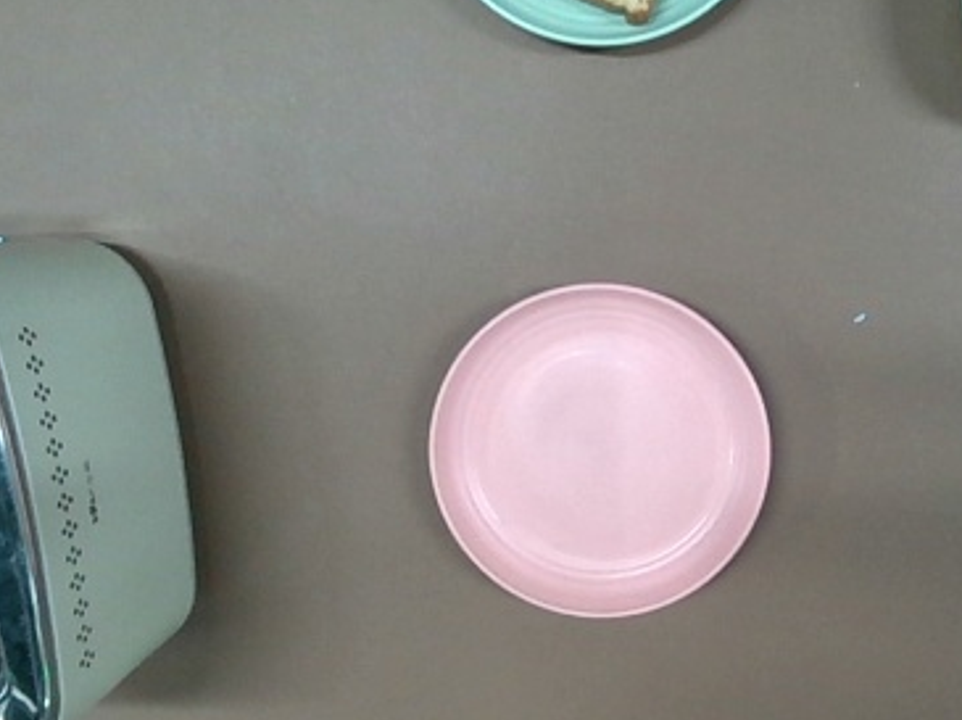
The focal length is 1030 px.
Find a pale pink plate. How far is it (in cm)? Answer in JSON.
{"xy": [599, 447], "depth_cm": 61.8}
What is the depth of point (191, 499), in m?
0.628
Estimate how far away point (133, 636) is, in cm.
54.5
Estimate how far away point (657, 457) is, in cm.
61.8
